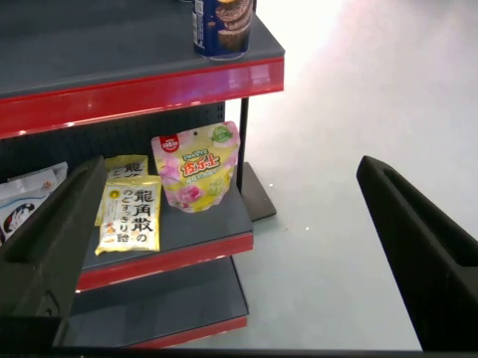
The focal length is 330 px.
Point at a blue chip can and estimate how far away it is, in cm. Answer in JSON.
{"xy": [222, 16], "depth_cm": 34.6}
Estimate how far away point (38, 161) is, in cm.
82.1
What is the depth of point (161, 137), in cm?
63.4
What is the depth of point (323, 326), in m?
1.165
